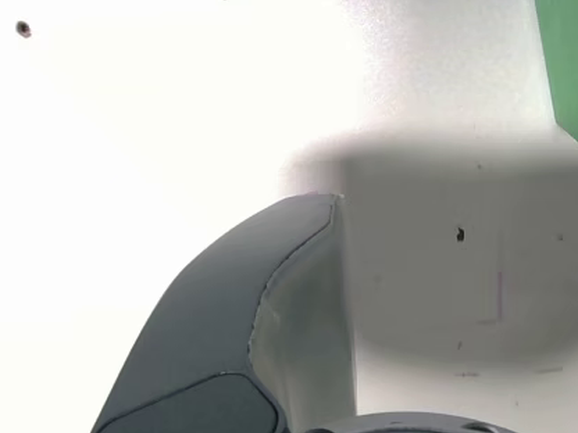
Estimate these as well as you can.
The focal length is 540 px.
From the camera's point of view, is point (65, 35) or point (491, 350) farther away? My answer is point (491, 350).
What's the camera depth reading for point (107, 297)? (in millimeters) That's 195 mm.
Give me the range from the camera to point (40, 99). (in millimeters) 166 mm or so.
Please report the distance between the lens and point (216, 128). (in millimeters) Somewhere near 164 mm.
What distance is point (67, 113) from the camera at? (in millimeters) 167 mm or so.
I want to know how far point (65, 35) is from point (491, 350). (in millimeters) approx 170 mm
